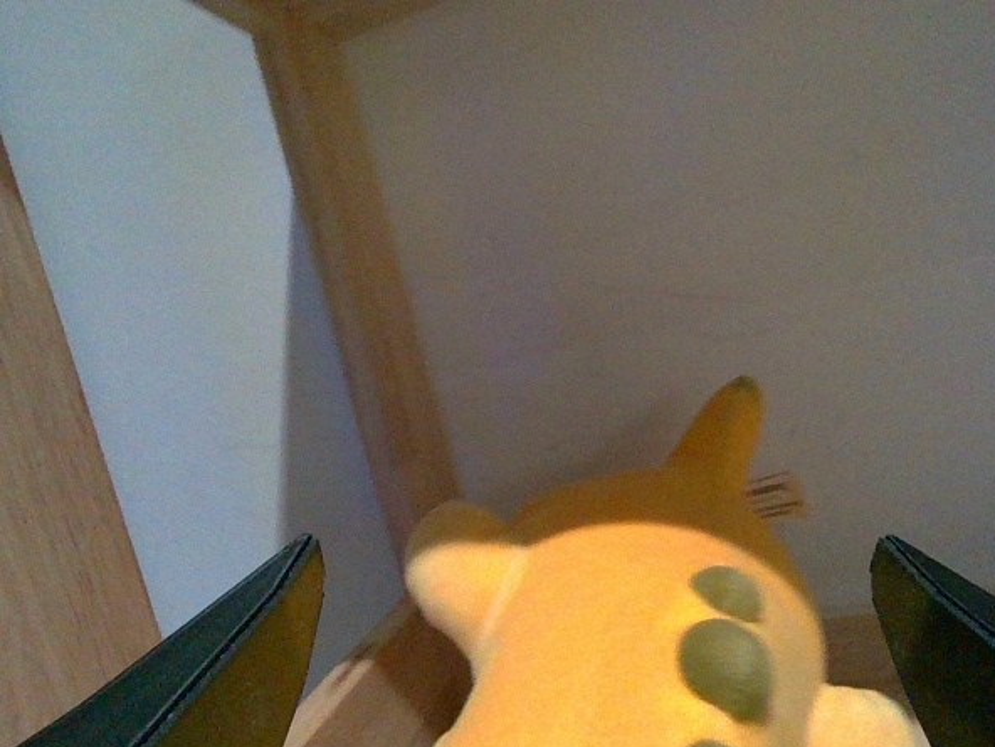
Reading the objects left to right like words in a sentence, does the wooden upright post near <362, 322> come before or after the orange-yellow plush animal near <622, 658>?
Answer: Before.
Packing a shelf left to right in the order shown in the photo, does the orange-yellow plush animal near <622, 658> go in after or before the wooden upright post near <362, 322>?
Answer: After.
